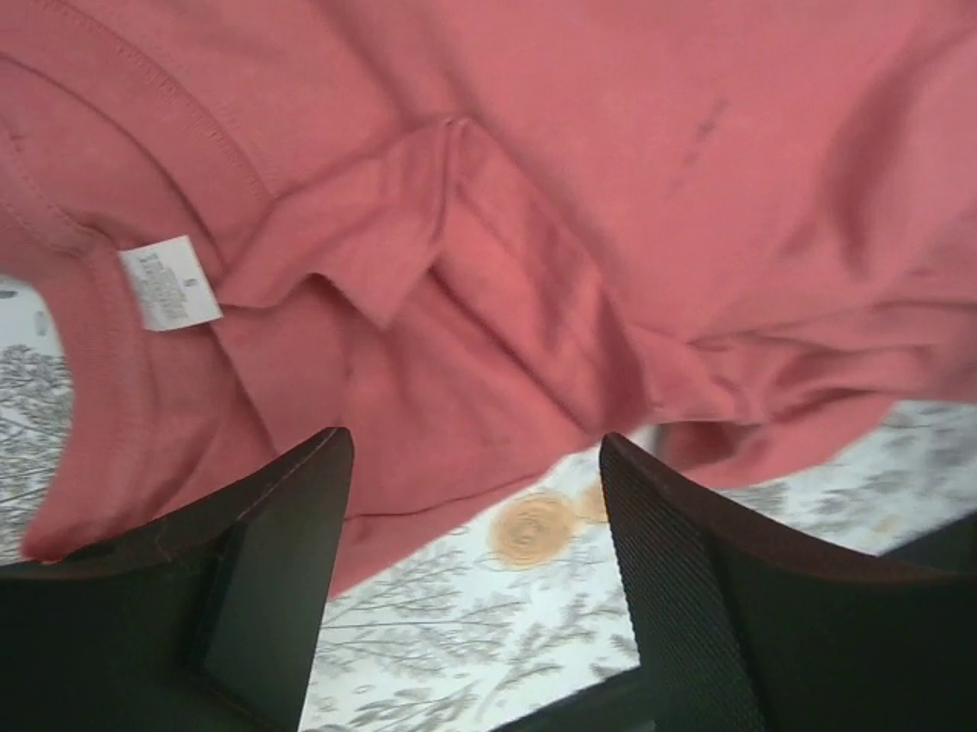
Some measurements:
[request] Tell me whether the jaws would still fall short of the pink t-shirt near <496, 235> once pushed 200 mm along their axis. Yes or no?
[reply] No.
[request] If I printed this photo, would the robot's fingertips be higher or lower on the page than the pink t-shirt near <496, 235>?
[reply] Lower.
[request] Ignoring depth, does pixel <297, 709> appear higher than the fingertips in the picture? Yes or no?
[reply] No.
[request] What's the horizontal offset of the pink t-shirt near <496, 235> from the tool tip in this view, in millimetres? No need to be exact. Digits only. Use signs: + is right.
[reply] +8
